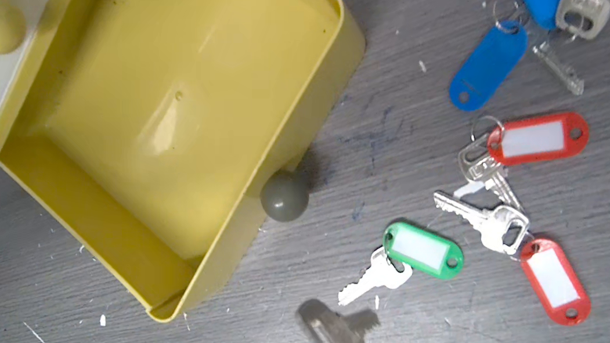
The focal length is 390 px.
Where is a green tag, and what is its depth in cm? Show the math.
Pixel: (412, 245)
Edges: (384, 234), (462, 267)
Size in pixels = √((462 - 384)² + (267 - 234)²) = 85 px
True size ≈ 4.9 cm
Depth = focal length × true size / size in pixels = 390 × 4.9 / 85 = 22.5 cm
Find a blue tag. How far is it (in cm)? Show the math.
Pixel: (501, 49)
Edges: (472, 52), (505, 78)
Size in pixels = √((505 - 472)² + (78 - 52)²) = 42 px
True size ≈ 2.2 cm
Depth = focal length × true size / size in pixels = 390 × 2.2 / 42 = 20.4 cm
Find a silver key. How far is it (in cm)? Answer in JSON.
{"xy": [381, 276], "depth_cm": 24.7}
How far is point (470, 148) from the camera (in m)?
0.221
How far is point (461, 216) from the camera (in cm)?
22.8
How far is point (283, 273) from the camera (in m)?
0.271
